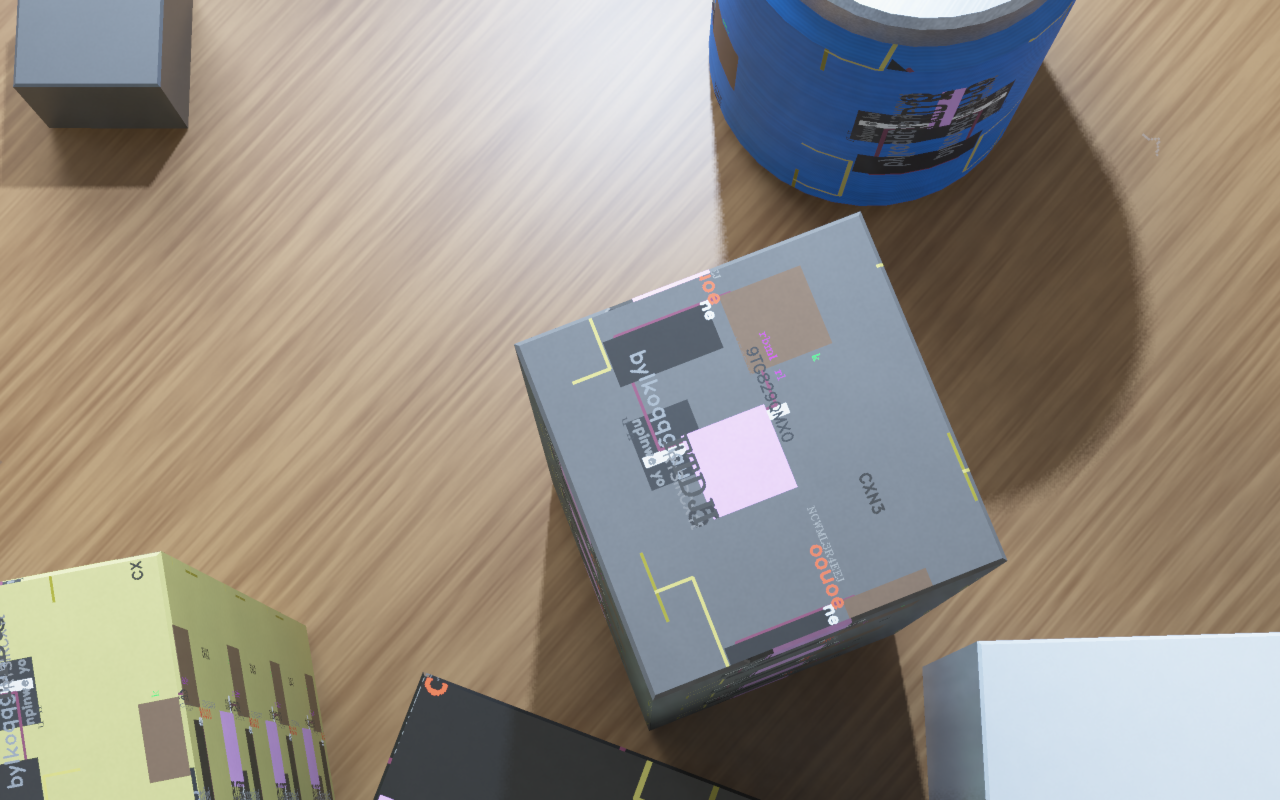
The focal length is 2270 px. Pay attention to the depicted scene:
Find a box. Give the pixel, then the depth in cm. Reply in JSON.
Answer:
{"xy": [756, 469], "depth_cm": 41.5}

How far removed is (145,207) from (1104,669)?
28.7cm

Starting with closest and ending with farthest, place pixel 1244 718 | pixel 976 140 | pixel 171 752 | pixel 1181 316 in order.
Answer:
pixel 171 752 → pixel 1244 718 → pixel 976 140 → pixel 1181 316

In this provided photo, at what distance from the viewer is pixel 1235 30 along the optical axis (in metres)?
0.625

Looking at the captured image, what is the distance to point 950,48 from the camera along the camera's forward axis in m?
0.495

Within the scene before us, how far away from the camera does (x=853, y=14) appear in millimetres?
482

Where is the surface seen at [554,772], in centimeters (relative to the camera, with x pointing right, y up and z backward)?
(-1.9, -8.4, -51.4)

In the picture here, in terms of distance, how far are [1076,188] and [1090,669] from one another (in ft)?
0.557

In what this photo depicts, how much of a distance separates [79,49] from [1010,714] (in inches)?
11.41

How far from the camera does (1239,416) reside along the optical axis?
0.606 metres

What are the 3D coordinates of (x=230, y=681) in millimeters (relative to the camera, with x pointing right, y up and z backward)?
(-84, -57, -464)

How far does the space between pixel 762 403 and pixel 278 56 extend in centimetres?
25.8

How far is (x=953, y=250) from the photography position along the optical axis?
2.015ft

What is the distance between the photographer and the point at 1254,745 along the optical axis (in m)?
0.492

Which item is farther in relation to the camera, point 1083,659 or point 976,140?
point 976,140

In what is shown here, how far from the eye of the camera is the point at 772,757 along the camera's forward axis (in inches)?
23.26

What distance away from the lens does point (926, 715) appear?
588 mm

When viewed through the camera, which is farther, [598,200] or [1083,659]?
[598,200]
